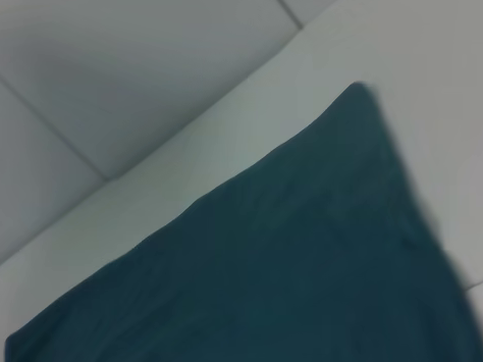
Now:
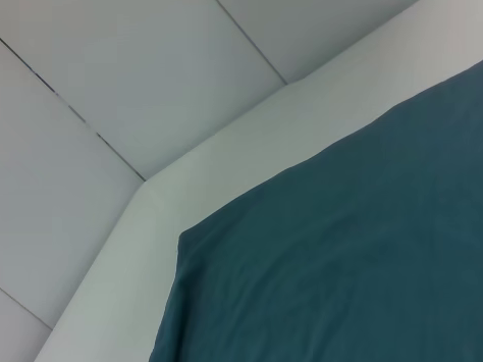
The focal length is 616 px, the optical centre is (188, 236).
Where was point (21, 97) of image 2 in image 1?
out of view
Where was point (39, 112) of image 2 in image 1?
out of view
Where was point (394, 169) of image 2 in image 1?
[197, 259]
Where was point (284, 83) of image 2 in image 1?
[106, 180]
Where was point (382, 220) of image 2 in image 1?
[188, 309]
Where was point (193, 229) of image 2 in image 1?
[20, 331]
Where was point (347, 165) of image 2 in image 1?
[159, 257]
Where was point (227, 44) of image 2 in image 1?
[46, 146]
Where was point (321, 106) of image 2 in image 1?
[138, 201]
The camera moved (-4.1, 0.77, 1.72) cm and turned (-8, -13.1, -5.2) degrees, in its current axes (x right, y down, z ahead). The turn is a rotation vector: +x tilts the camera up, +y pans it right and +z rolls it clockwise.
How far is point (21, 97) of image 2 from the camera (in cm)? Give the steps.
In image 1: out of view, so can't triangulate
Depth by eye ≈ 113.9 cm
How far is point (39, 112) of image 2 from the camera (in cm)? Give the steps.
In image 1: out of view, so can't triangulate
Depth by eye ≈ 115.4 cm
